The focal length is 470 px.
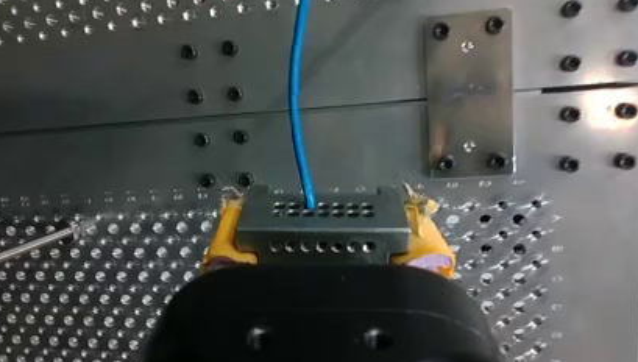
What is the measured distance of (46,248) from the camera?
394 millimetres

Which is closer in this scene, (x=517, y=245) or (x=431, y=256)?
(x=431, y=256)

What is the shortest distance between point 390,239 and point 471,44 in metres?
0.211

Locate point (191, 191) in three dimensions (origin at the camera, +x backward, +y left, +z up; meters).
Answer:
(-0.352, 0.096, -0.008)

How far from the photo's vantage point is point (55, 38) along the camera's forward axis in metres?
0.353

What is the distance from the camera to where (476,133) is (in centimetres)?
29.3

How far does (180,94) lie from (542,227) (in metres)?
0.263

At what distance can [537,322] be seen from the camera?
0.314 metres

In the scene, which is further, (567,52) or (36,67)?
(36,67)

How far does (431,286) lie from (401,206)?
4.0cm

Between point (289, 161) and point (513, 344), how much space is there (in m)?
0.198

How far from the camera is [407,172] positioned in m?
0.313

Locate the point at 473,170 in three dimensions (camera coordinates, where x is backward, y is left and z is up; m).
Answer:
(-0.297, -0.098, 0.006)

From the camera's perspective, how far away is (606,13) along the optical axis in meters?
0.270

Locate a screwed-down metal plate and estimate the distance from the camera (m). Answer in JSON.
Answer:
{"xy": [467, 92], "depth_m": 0.290}

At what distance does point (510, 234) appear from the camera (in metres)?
0.304

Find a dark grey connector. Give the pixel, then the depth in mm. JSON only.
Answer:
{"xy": [320, 225], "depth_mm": 114}

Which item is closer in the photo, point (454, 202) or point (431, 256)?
point (431, 256)

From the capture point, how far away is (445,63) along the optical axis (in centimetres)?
29.0
